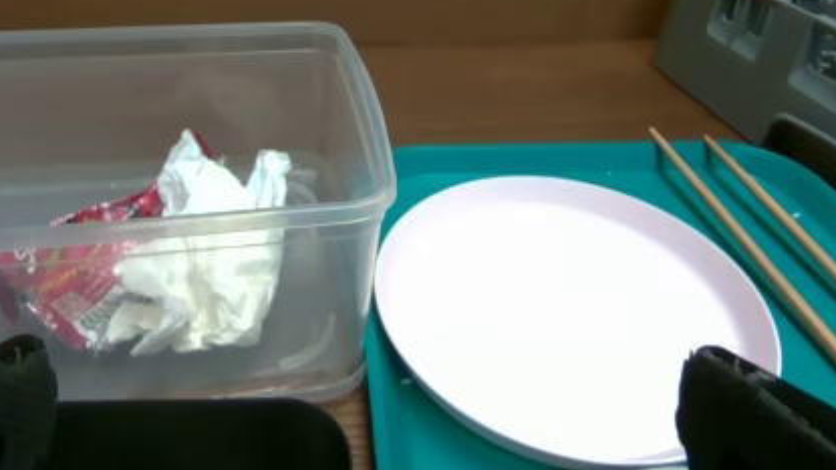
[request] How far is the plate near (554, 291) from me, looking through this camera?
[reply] About 335 mm.
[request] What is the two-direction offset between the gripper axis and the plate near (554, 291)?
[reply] Right 95 mm / down 144 mm.
